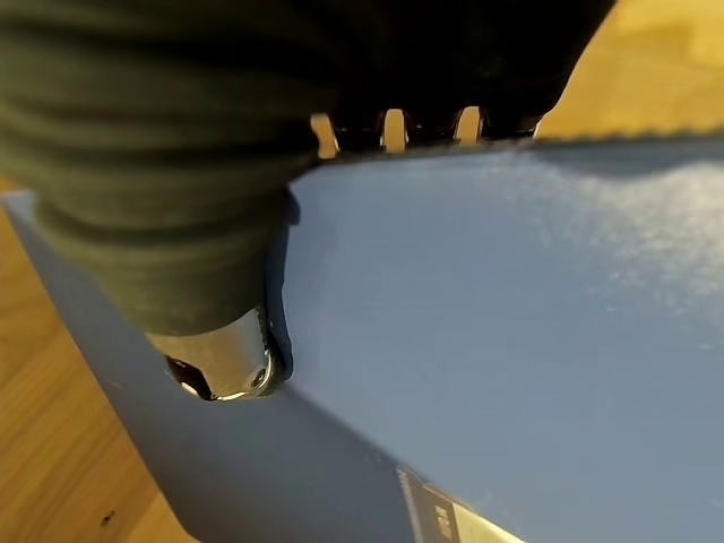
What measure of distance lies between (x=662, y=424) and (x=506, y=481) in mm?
43

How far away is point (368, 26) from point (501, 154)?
29 mm

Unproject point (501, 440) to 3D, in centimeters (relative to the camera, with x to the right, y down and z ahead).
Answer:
(3.8, 3.8, 8.7)

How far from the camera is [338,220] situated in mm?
68

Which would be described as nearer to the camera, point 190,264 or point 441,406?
point 190,264

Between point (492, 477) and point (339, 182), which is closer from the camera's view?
point (339, 182)

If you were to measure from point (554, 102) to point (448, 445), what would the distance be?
0.329 ft

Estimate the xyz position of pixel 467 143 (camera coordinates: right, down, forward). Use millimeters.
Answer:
(22, -26, 65)

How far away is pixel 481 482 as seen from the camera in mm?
100

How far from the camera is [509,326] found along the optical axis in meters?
0.072

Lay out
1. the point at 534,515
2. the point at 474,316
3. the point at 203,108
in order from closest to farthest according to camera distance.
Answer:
the point at 203,108 → the point at 474,316 → the point at 534,515

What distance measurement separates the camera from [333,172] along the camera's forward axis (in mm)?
61

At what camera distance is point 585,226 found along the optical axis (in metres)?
0.061

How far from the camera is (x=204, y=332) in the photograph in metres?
0.082

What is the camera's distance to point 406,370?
0.089m

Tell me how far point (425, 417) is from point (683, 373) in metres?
0.055

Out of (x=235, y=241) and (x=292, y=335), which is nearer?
(x=235, y=241)

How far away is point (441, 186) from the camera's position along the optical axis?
0.064 metres

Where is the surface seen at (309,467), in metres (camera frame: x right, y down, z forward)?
(-0.016, 0.079, 0.154)

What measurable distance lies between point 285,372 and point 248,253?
58mm

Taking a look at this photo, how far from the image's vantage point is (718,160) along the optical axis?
44 millimetres

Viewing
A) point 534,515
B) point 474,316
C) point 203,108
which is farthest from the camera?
point 534,515
